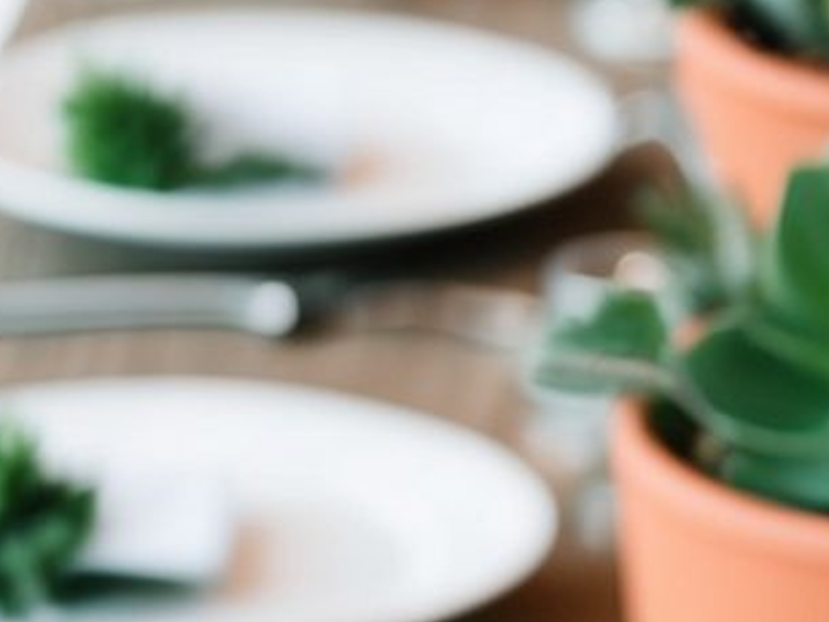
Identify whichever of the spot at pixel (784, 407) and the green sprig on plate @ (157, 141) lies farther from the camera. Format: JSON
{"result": "green sprig on plate @ (157, 141)"}
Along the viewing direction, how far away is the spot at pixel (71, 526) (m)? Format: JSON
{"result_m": 1.72}
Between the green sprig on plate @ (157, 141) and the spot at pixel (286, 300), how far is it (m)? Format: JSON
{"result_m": 0.09}
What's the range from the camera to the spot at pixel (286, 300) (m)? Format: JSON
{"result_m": 1.97}
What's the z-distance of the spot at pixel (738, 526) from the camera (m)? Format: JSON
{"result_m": 1.45}
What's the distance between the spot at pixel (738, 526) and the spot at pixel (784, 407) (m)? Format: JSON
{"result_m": 0.03}
